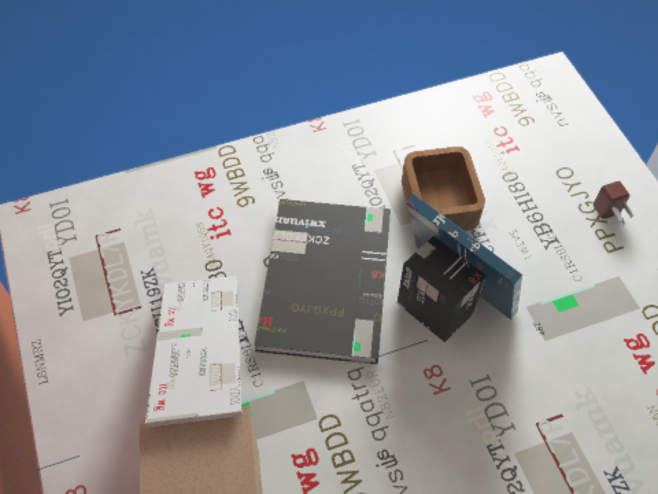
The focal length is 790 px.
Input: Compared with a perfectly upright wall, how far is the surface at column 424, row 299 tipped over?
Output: 0 deg
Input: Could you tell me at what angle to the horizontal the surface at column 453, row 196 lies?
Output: 0 deg
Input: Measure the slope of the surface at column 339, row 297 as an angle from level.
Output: 0 deg
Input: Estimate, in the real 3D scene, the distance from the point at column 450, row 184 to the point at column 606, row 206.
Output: 16.5cm
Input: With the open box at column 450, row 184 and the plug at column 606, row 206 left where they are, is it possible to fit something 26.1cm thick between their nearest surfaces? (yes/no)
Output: no
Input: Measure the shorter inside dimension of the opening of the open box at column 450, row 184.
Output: 5.7cm
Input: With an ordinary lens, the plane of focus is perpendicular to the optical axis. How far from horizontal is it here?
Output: 33 deg
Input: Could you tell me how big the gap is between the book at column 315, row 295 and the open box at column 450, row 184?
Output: 2.2cm
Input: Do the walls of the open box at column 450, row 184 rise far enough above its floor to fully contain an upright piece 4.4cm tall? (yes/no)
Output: no
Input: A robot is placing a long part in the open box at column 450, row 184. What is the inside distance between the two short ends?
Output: 7.1cm
